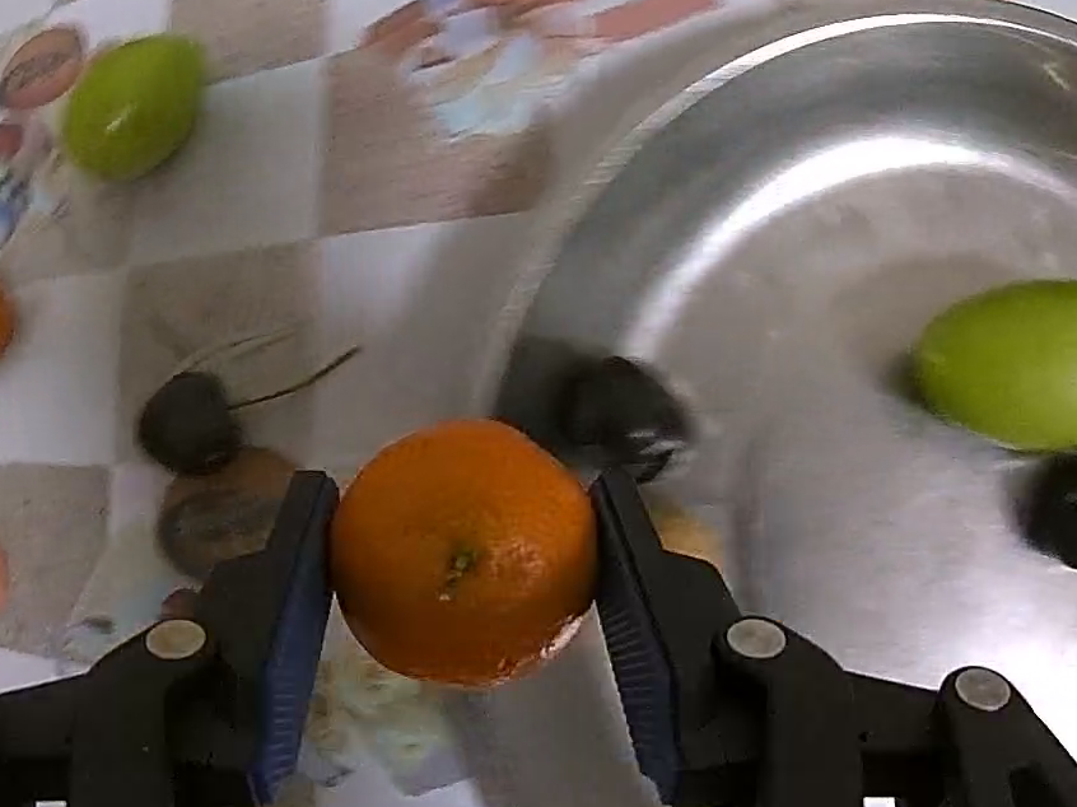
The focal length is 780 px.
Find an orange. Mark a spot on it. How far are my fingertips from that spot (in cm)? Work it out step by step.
Where the fingertips would meet: at (461, 509), depth ~ 12.9 cm
Orange: at (461, 541), depth ~ 9.7 cm
Ahead = object depth - fingertip depth = 9.7 - 12.9 = -3.2 cm
Right of the fingertips ~ 0.0 cm
Down from the fingertips ~ -0.5 cm
Distance = sqrt(ahead**2 + right**2 + down**2) = sqrt((-3.2)**2 + 0.0**2 + (-0.5)**2) = 3.2 cm
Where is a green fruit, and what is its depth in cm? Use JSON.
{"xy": [1034, 363], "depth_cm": 12.3}
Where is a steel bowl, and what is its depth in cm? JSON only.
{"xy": [765, 237], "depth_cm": 17.6}
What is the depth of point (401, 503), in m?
0.102
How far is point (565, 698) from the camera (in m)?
0.148
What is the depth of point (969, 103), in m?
0.159
